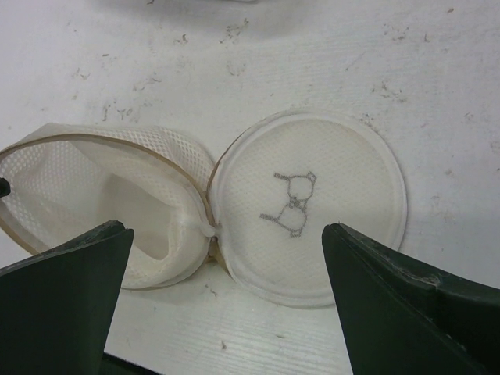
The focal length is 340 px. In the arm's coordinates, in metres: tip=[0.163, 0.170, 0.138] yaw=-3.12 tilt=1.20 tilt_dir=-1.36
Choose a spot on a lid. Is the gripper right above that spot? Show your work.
Lid: pixel (306, 173)
Spot straight below the gripper: (302, 254)
Offset right in the image ≈ 0.006 m
Offset up in the image ≈ 0.068 m
Image right, in the arm's axes = (cos(yaw), sin(yaw)) = (cos(-3.12), sin(-3.12)) = (-1.000, -0.022)
Image up, in the arm's axes = (-sin(yaw), cos(yaw)) = (0.022, -1.000)
Move = offset right × image right + offset up × image up = 0.006 × (-1.000, -0.022) + 0.068 × (0.022, -1.000) = (-0.005, -0.068) m
New position = tip + move = (0.163, 0.170) + (-0.005, -0.068) = (0.158, 0.102) m
Length of the move = √((-0.005)² + (-0.068)²) = 0.068 m
Lined up (within 0.02 m)? 0.068 ≥ 0.02, so no
